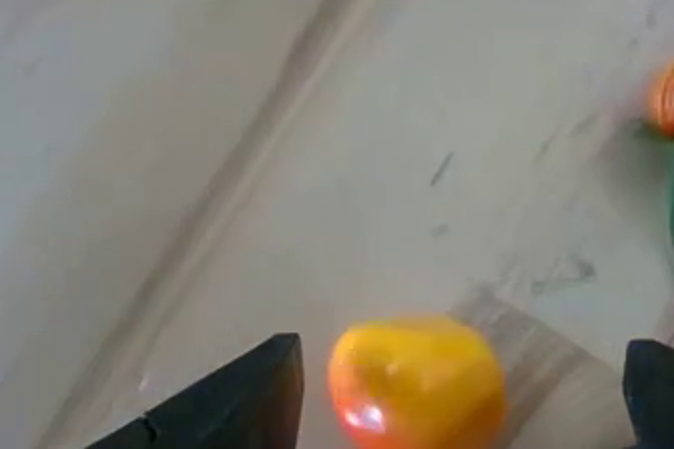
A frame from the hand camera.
Lining up the fingers on the orange-yellow fruit at (416, 403) means moving them 9 millimetres left and 8 millimetres down.
